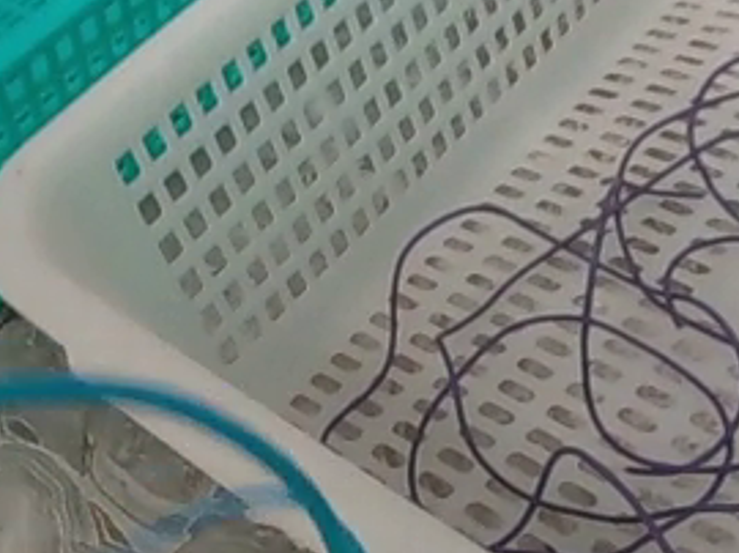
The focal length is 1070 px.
Prompt: what is distance of the spot at (9, 551) to the camera
Give it in cm. No need to be exact. Format: JSON
Response: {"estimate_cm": 30}

Prompt: Along the viewing direction, how far away is the spot at (483, 209), in cm? No need to be exact. Format: JSON
Response: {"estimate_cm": 37}

Prompt: Is the spot at (513, 198) out past 50 cm from the camera? Format: JSON
Response: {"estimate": false}

Prompt: hey which is further back, the spot at (195, 433) or the spot at (88, 39)
Format: JSON
Response: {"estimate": "spot at (88, 39)"}

Prompt: Depth-wise, the spot at (140, 228) or the spot at (702, 75): which comes first? Format: JSON
Response: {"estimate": "spot at (140, 228)"}

Prompt: Please estimate how far the spot at (513, 198) lies from the spot at (483, 209). Give it in cm. No need to be exact. Format: JSON
Response: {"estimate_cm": 1}

